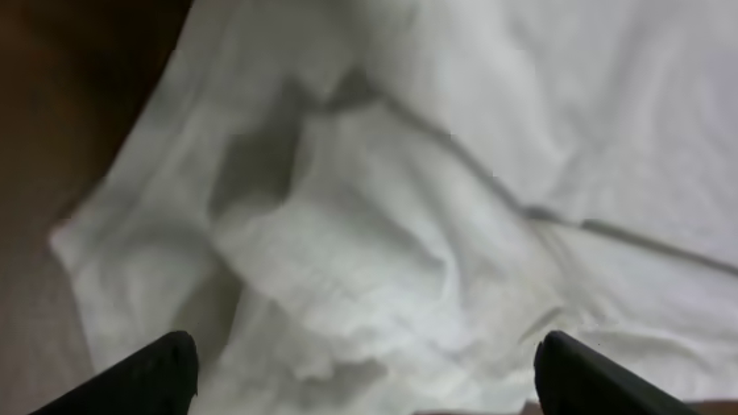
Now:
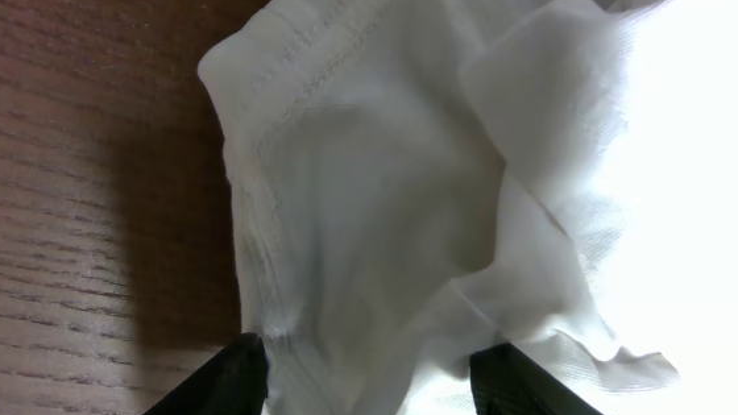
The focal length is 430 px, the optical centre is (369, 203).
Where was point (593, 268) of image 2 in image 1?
[301, 318]
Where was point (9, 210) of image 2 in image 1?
out of view
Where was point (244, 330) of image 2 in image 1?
on the gripper
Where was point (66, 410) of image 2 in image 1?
out of view
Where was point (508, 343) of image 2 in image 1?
on the gripper
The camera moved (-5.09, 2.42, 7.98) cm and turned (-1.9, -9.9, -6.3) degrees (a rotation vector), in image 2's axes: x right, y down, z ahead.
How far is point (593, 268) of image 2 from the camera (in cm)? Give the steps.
Same point in image 1: (301, 318)
Lens distortion: small
Corrected for the turn = (301, 318) rotated by (1.9, 9.9, 6.3) degrees = (365, 297)
Parallax in x = 365 - 593 = -228 px
Pixels from centre = 365 - 369 = -4 px
Depth = (focal length * move right - pixels from centre * move ahead) / parallax = (430 * (-5.09) - (-4) * 7.98) / (-228) = (-2188.7 - (-31.92)) / (-228) = -2156.78 / (-228) = 9.5 cm
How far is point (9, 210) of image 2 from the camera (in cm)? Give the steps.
Same point in image 1: out of view, so can't triangulate
Depth by eye: about 8.4 cm
